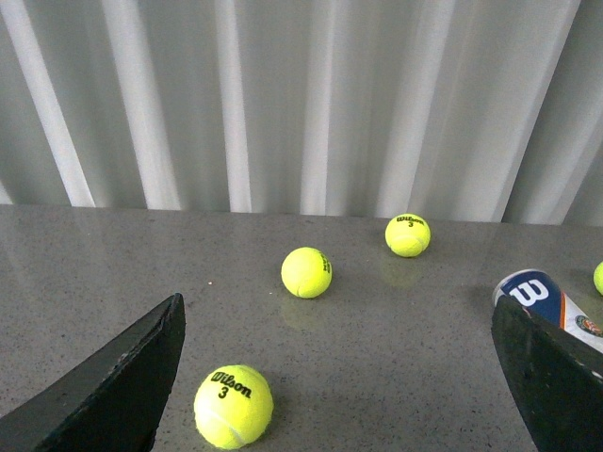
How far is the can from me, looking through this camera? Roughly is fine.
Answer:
16 in
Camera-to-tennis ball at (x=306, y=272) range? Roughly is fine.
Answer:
19 in
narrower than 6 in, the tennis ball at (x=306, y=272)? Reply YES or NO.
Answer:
YES
